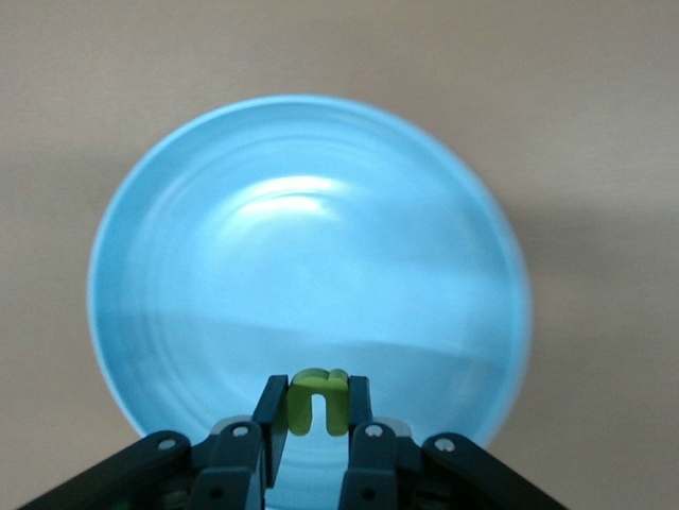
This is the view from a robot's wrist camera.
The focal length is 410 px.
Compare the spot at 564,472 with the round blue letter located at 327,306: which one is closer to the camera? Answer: No round blue letter in this image.
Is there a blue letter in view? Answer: Nope.
Give a pixel on a lime-green letter, and its distance along the optical axis in inches. Answer: 301,408, 5.9 inches
